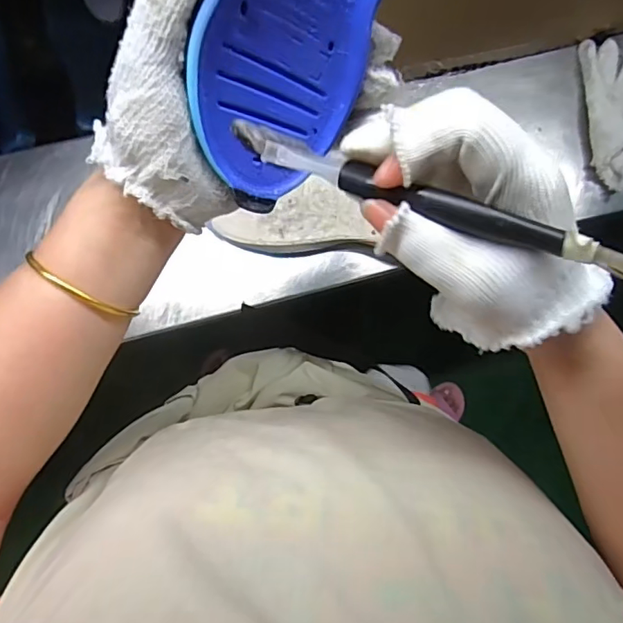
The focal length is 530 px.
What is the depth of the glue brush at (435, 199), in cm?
22.6
